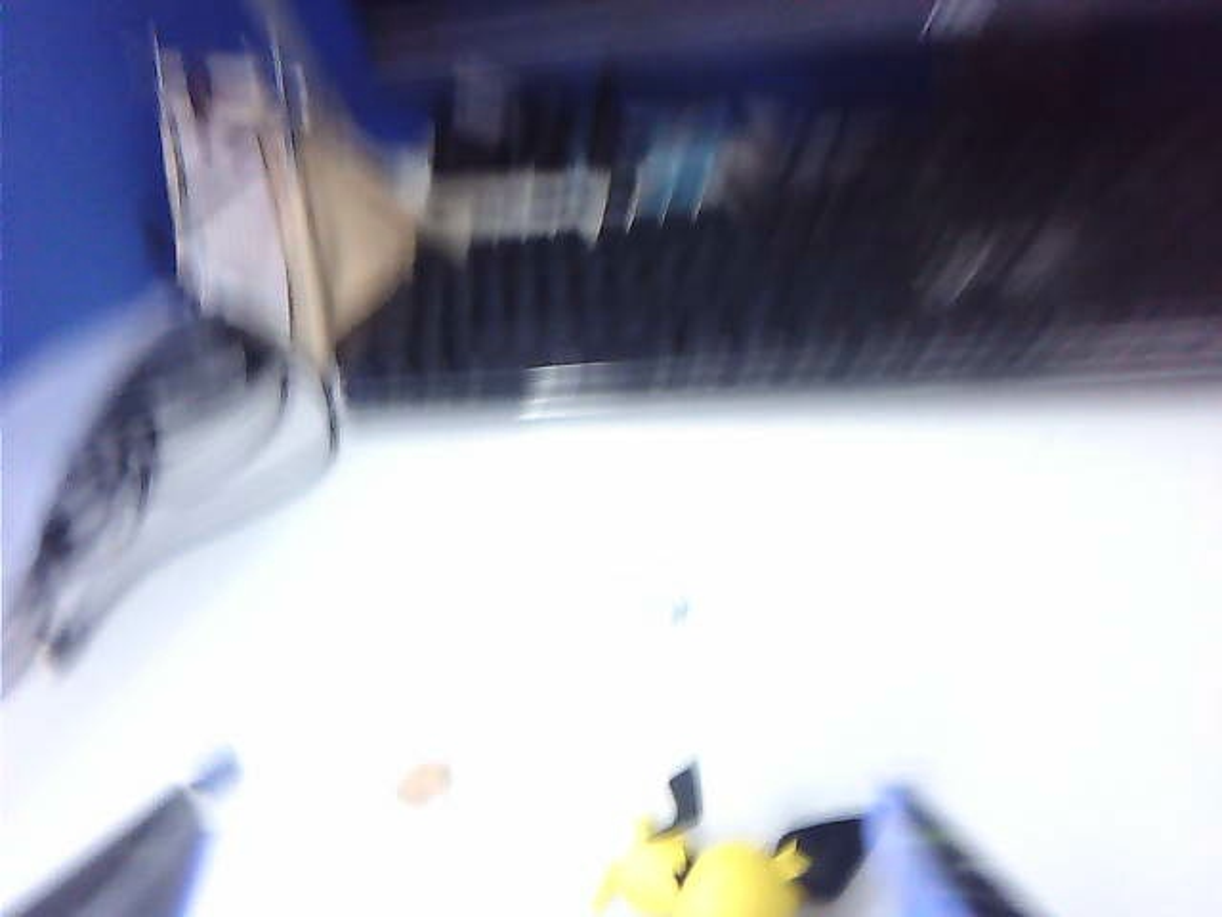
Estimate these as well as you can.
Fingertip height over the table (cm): 16
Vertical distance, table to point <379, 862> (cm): 0
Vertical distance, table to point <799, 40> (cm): 9
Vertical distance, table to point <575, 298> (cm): 3
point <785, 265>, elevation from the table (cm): 3
